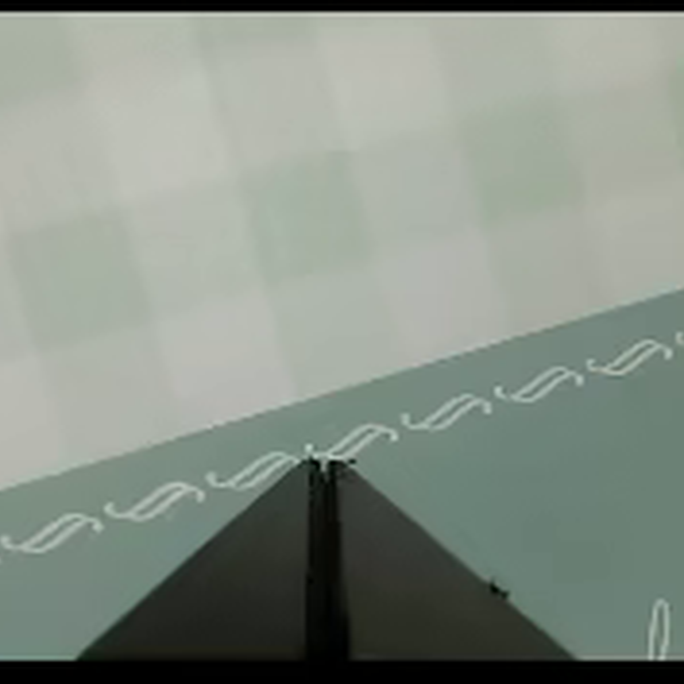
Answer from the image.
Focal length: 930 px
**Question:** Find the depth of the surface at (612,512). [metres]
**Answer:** 0.332

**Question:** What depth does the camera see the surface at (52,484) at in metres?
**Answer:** 0.306

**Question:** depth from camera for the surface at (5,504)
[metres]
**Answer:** 0.304

